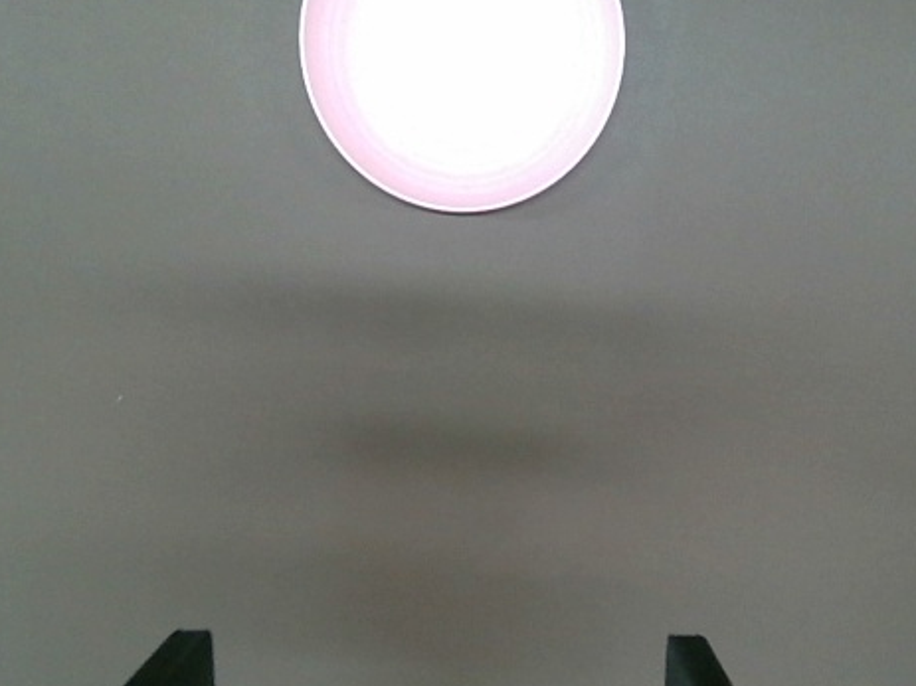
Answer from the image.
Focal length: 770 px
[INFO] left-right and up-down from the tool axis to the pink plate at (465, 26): Left by 0.6cm / up by 24.4cm.
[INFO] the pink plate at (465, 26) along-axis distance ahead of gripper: 33.9cm.
